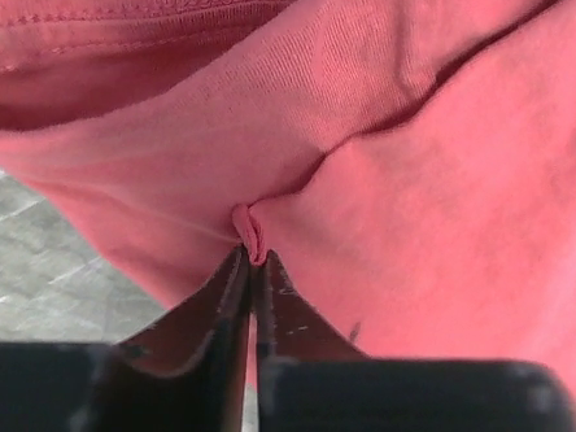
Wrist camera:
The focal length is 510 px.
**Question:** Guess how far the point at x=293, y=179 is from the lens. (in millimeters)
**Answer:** roughly 142 mm

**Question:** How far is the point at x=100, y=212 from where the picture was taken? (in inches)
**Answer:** roughly 5.5 in

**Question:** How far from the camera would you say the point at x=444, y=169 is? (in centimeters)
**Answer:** roughly 15.0 cm

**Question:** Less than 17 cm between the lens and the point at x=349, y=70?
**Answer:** yes

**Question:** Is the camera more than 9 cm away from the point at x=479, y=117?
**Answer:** yes

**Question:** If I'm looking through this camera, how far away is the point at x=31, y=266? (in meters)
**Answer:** roughly 0.152 m

